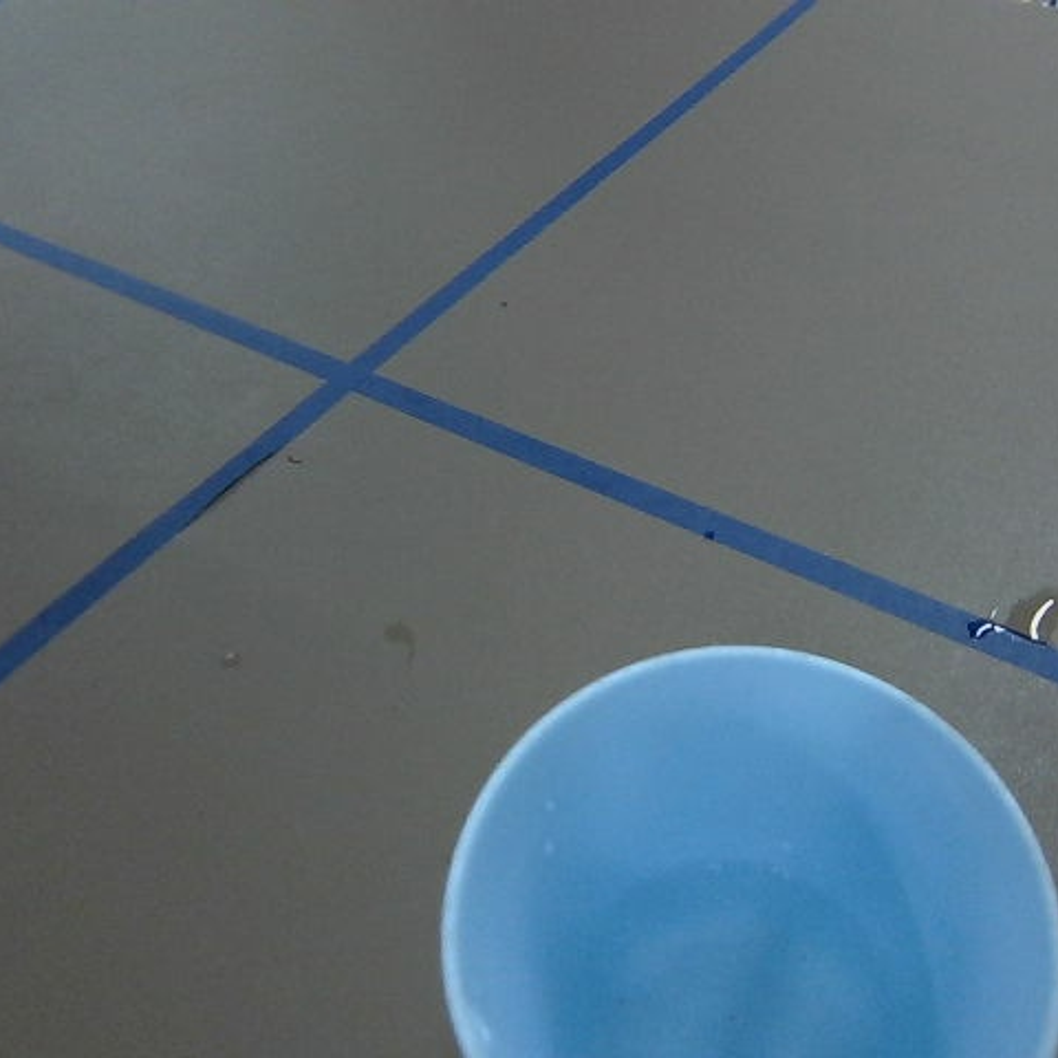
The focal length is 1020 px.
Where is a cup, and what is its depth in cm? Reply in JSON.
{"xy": [739, 854], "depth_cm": 18.8}
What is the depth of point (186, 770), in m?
0.238
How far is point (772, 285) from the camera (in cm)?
36.2
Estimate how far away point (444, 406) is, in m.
0.323
